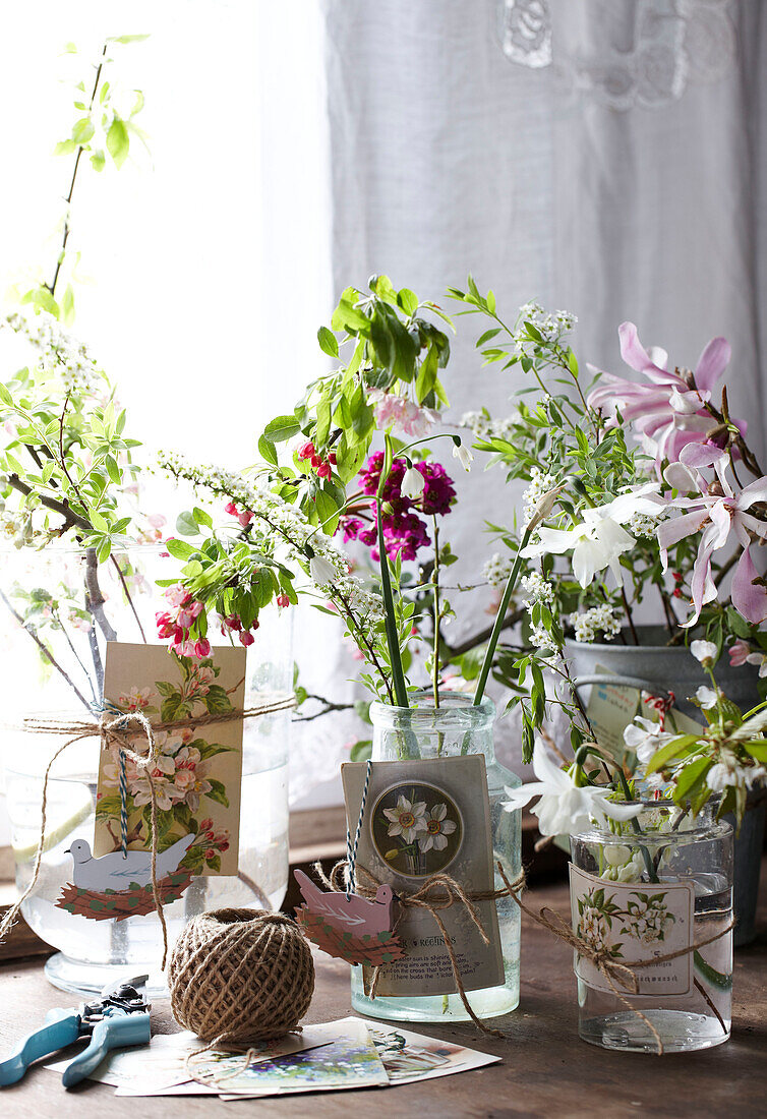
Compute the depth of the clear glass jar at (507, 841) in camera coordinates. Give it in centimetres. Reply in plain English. The estimated depth of the clear glass jar at (507, 841) from the camera is 90.3 centimetres.
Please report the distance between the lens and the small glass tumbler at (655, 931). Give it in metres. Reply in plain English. The small glass tumbler at (655, 931) is at a depth of 0.834 metres.
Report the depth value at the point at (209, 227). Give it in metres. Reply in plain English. The camera is separated from the point at (209, 227) by 1.136 metres.
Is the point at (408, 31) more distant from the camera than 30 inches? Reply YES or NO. YES
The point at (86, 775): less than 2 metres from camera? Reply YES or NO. YES
